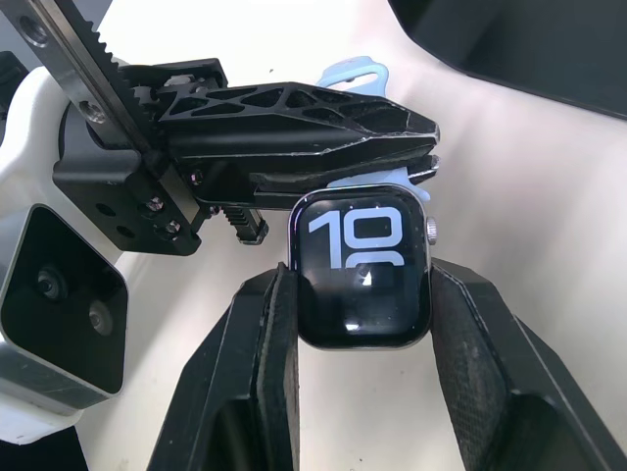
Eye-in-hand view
What would you say the width of the watch is? Round it. Answer in a sentence.
The watch measures 3cm across.
What depth would a depth sensor at the camera report for the strap? Round it. Answer in a sentence.
Seen from the camera, the strap lies at a depth of 12cm.
Quick one: depth of the watch? Round it. Answer in a sentence.
In this image, the depth of the watch is roughly 9cm.
